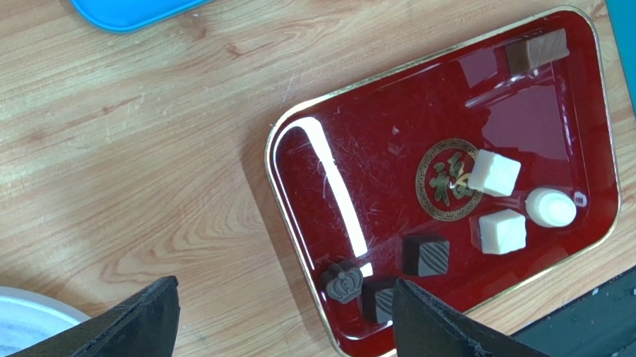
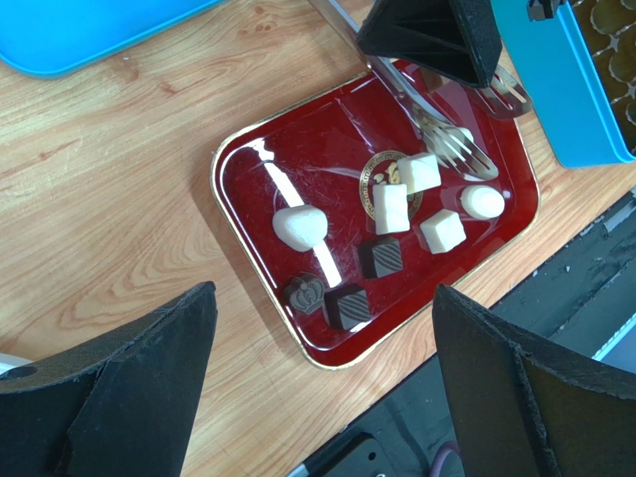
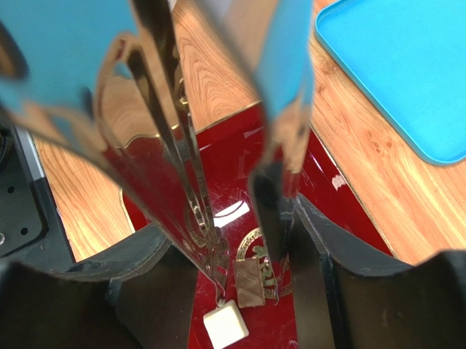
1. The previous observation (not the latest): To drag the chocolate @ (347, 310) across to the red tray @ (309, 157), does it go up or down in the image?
Up
